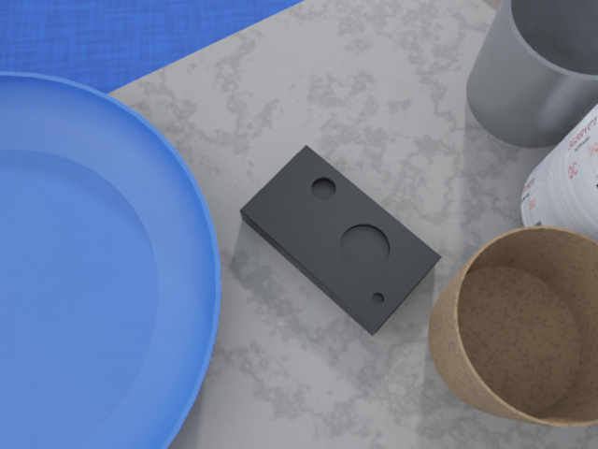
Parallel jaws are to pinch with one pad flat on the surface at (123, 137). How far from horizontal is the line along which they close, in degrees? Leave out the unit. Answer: 59
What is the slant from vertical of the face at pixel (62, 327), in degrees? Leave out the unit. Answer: 90
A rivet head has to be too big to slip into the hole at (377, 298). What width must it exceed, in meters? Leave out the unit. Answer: 0.005
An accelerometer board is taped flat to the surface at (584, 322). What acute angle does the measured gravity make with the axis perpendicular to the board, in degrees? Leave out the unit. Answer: 86
